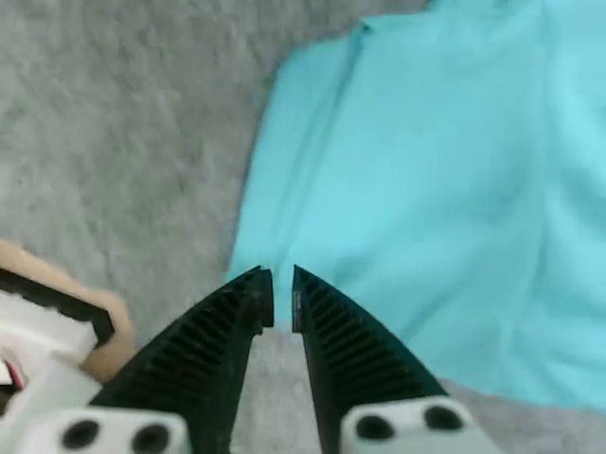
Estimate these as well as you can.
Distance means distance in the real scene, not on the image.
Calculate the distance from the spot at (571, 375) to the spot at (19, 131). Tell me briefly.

The distance is about 23.0 centimetres.

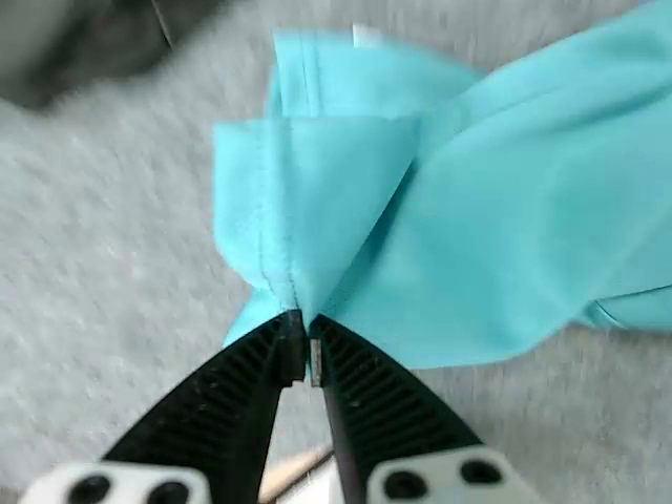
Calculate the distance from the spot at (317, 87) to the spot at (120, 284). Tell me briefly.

The distance is about 15.4 centimetres.

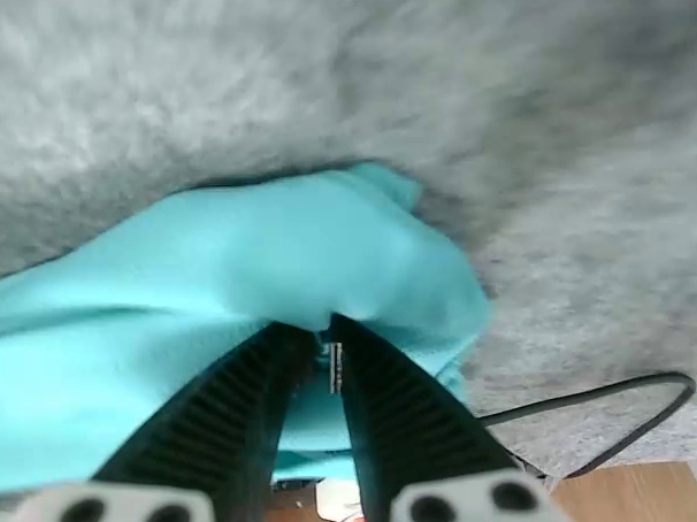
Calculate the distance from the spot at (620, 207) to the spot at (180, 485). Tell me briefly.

The distance is about 10.8 centimetres.

